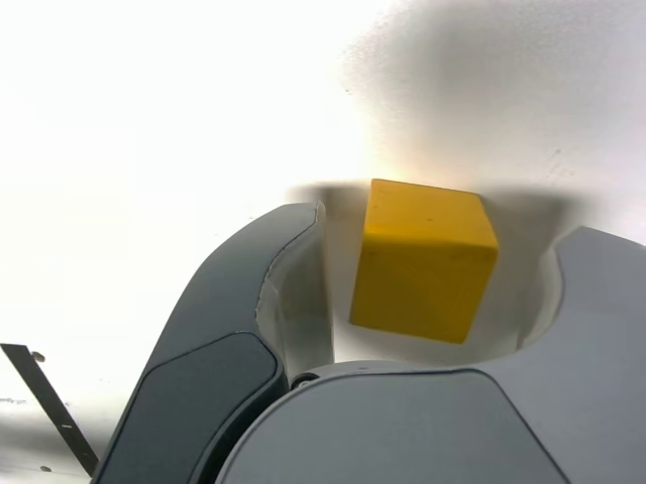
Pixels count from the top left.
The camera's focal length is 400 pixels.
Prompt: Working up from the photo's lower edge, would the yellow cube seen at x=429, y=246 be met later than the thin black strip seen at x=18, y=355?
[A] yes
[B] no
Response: [A]

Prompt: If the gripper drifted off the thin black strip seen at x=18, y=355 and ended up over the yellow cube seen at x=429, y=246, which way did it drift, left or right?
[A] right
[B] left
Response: [A]

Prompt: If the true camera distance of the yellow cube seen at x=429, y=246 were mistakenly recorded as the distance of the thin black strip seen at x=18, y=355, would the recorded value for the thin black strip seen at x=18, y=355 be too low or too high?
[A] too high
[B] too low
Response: [B]

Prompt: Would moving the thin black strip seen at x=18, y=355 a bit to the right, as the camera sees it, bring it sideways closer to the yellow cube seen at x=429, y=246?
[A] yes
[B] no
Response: [A]

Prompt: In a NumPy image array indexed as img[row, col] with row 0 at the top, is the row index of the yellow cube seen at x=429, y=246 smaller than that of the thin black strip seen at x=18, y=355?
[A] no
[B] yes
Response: [B]

